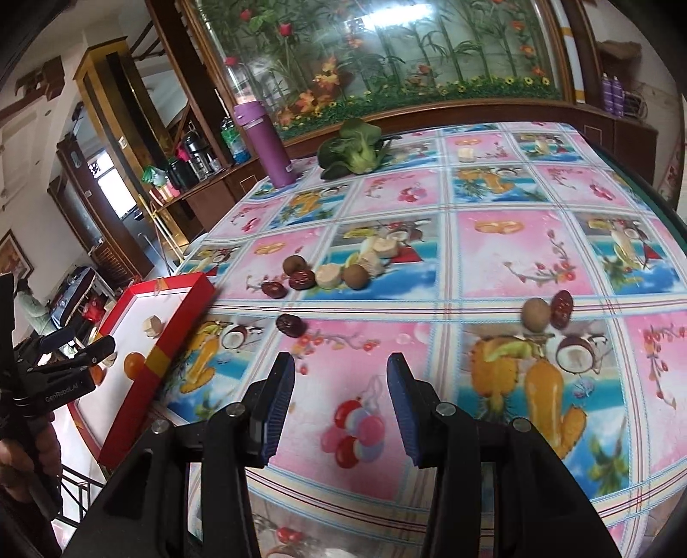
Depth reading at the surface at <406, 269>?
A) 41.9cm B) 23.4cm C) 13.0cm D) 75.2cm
B
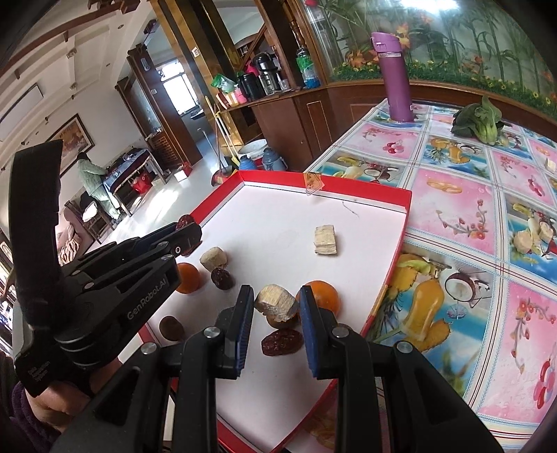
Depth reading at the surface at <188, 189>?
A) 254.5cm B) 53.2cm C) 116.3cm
A
